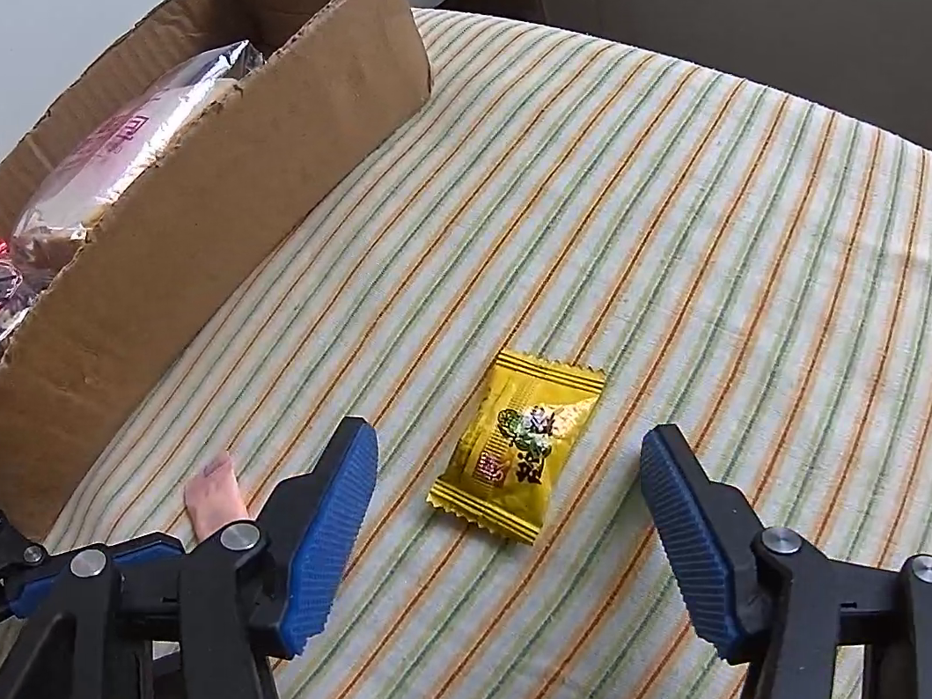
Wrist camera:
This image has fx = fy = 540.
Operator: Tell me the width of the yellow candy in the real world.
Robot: 0.024 metres
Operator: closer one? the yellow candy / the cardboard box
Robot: The yellow candy
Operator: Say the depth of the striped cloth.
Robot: 0.121 metres
